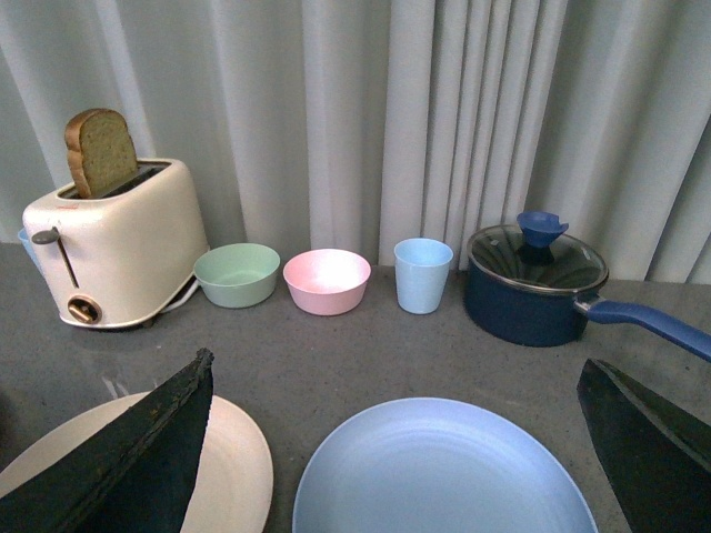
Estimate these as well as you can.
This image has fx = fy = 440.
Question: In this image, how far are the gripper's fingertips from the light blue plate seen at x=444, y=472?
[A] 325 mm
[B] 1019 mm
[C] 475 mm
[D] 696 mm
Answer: A

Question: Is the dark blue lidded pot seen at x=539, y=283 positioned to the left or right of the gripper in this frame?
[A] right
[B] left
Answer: A

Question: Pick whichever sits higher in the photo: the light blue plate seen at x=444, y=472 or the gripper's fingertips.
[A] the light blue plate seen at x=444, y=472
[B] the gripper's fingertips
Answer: B

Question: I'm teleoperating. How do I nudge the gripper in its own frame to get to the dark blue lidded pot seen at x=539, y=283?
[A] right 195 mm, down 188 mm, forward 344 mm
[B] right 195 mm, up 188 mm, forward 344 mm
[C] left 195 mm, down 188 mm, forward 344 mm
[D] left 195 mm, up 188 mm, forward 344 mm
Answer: A

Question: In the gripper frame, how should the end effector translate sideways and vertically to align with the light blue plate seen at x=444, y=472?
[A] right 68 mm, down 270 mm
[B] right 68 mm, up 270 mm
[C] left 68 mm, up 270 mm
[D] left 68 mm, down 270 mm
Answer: A

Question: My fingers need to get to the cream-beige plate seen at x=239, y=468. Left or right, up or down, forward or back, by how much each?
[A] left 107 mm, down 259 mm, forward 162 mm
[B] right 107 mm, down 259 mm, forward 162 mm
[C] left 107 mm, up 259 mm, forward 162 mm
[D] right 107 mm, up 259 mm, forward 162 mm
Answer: A

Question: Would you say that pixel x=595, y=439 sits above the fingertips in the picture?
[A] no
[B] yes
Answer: A

